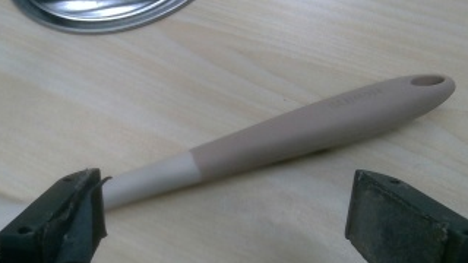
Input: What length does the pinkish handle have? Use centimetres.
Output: 11.9 cm
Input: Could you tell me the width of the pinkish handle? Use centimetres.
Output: 2.0 cm
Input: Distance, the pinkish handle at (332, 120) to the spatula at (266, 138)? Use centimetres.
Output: 2.9 cm
